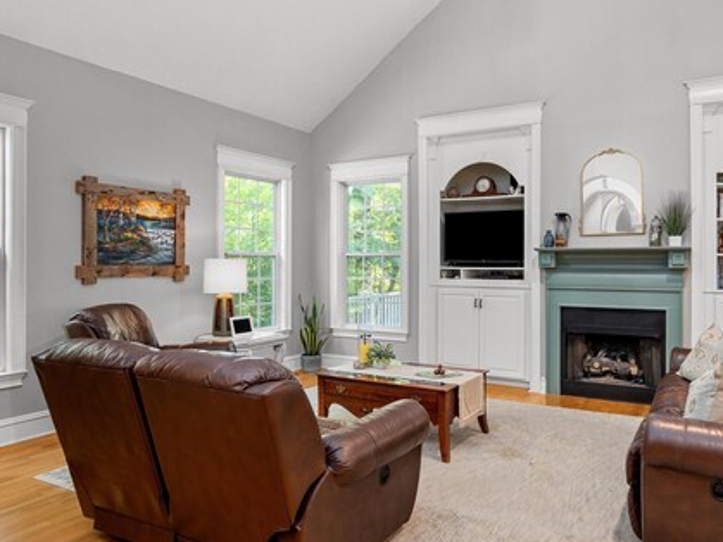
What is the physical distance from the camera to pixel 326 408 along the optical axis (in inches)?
162

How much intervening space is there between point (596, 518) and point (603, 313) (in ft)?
8.85

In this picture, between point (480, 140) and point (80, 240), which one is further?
point (480, 140)

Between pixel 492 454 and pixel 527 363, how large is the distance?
1.95m

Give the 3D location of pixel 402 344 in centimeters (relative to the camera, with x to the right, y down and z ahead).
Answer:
(49, 83, 627)

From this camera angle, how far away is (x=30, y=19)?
419cm

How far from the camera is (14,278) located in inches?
170

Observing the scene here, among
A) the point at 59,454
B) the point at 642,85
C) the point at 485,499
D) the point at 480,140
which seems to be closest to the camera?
the point at 485,499

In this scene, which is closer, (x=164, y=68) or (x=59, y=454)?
(x=59, y=454)

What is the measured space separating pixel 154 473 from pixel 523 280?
3989mm

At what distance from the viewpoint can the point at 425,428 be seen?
2503mm

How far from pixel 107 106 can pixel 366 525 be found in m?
4.10

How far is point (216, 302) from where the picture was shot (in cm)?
552

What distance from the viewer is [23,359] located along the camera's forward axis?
4382 millimetres

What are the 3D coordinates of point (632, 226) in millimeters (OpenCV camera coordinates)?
(2521, -407, 4896)

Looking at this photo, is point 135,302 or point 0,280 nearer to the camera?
point 0,280

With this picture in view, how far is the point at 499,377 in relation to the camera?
5.56 metres

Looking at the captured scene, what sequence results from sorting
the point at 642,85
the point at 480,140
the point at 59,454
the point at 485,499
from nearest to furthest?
the point at 485,499 < the point at 59,454 < the point at 642,85 < the point at 480,140

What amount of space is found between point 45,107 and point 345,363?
388 cm

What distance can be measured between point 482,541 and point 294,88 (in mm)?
5005

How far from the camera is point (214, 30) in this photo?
16.4ft

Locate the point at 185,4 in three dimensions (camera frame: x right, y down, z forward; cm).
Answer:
(-142, -218, 464)

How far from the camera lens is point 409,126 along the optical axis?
6.16 m
